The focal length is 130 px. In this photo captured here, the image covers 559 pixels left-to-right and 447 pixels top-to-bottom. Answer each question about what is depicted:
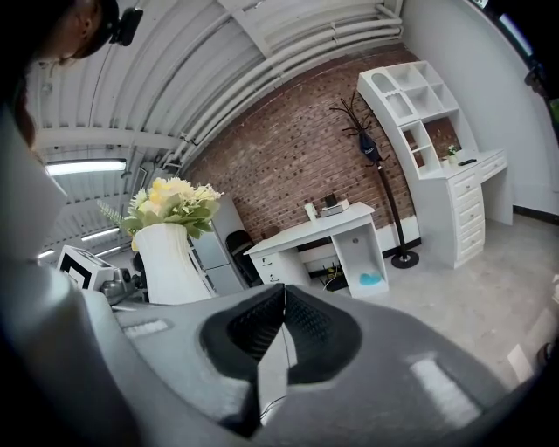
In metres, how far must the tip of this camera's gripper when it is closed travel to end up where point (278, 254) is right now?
1.149

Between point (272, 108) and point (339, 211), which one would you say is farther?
point (272, 108)

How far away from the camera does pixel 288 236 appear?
128.3 cm

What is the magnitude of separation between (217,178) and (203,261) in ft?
4.314

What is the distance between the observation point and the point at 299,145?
57.65 inches

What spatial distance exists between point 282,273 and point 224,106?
2249 mm

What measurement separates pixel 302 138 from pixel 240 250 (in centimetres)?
156.6

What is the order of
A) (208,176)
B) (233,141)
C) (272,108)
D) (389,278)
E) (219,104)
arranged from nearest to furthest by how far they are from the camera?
(389,278) → (219,104) → (272,108) → (233,141) → (208,176)

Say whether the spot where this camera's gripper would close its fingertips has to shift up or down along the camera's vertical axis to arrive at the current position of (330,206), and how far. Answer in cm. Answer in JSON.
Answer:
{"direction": "up", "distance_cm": 20.9}

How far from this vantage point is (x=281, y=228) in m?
1.779

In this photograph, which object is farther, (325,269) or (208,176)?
(208,176)

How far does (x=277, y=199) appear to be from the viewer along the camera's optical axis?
1.715 metres

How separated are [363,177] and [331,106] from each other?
0.926m

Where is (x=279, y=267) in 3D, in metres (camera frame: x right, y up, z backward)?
(-0.013, -0.452, -1.249)

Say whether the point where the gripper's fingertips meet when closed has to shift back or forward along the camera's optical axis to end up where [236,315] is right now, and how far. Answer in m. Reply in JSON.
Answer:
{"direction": "back", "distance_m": 0.048}

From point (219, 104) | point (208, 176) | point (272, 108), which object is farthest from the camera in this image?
point (208, 176)

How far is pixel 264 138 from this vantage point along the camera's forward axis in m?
1.593

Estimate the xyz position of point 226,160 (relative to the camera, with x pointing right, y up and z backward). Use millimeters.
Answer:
(-849, 951, -1871)

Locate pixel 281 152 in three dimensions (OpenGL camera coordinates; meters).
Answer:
(0.005, 0.869, -1.559)

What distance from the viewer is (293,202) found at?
5.399 feet

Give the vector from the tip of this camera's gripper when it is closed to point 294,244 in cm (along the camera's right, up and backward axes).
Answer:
(12.2, -14.8, -100.2)

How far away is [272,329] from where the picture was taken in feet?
0.289

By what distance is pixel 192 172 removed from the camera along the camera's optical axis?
7.263 ft

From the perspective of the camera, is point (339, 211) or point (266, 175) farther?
point (266, 175)

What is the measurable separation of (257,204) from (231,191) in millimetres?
509

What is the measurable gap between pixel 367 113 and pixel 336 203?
3.701ft

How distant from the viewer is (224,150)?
73.08 inches
